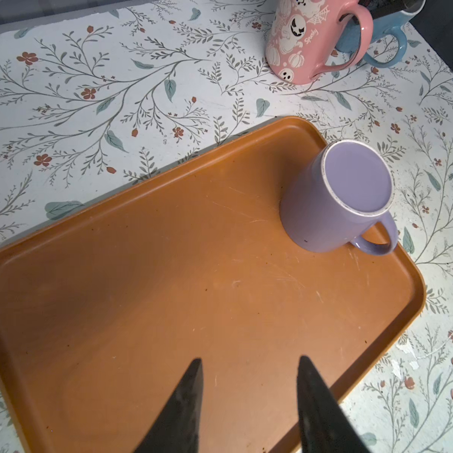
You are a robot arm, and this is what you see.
What lateral and vertical jog brings the TCP onto the line toward the mug at <306, 30>? A rough figure will do.

Right: 7cm, up: 15cm

From the tips of the fingers, how far is it to the orange tray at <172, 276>? A rough figure will do.

Roughly 17cm

Measure how far the handle at <374, 249> is from the gripper's fingertips. A rough figure will do.

Roughly 23cm

How far should the end effector advance along its axis to be level with the mug at <306, 30>? A rough figure will do.

Roughly 29cm

